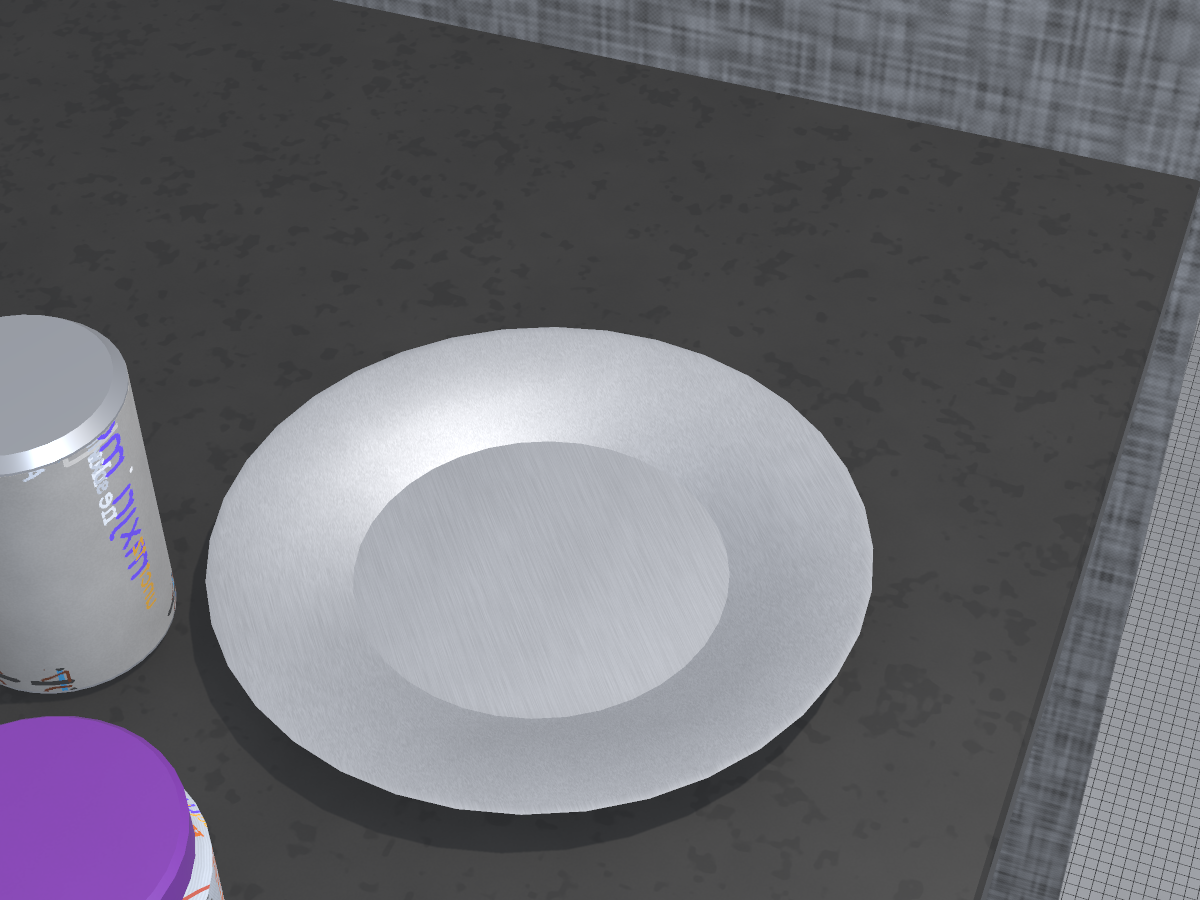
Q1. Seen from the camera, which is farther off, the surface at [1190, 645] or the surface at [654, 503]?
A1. That would be the surface at [1190, 645].

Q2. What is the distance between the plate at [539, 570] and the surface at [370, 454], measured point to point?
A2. It's about 8.3cm.

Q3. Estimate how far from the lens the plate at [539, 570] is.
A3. Its depth is about 74.9cm.

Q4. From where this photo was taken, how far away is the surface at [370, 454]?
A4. 78.3cm or so.

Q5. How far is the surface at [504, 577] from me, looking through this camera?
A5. Close to 74.7cm.

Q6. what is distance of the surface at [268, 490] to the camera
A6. 76.3cm, roughly.

